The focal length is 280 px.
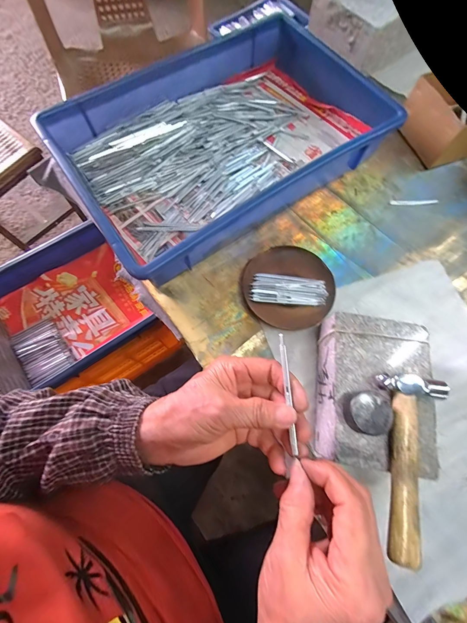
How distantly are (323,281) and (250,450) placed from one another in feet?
0.95

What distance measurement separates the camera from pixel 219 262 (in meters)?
0.39

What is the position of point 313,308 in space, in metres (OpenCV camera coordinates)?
(0.102, -0.004, 0.358)

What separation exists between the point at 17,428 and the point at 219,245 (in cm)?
28.5

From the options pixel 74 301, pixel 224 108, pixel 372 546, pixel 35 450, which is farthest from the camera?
pixel 74 301

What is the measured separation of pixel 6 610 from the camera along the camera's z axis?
0.16 m

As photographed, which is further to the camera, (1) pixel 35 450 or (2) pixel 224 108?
(2) pixel 224 108

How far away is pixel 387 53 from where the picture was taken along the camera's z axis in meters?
0.48

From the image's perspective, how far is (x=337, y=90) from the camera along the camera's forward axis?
17.01 inches

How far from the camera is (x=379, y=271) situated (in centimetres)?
38.4

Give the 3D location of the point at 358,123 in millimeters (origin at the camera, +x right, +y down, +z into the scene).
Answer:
(198, -297, 445)

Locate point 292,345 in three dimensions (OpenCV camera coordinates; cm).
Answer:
(7.4, 4.2, 35.2)

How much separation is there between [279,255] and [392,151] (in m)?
0.28

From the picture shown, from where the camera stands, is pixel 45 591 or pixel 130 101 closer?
pixel 45 591

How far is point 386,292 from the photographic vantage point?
375mm

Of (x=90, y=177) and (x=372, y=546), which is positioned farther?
(x=90, y=177)

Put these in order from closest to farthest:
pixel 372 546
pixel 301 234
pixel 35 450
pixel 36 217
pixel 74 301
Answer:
pixel 372 546
pixel 35 450
pixel 301 234
pixel 74 301
pixel 36 217

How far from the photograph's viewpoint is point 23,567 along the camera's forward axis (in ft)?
0.57

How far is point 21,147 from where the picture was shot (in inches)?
28.53

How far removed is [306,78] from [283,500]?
0.58m

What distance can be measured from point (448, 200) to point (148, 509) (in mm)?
576

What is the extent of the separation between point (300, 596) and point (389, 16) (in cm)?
70.1

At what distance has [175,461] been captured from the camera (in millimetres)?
222
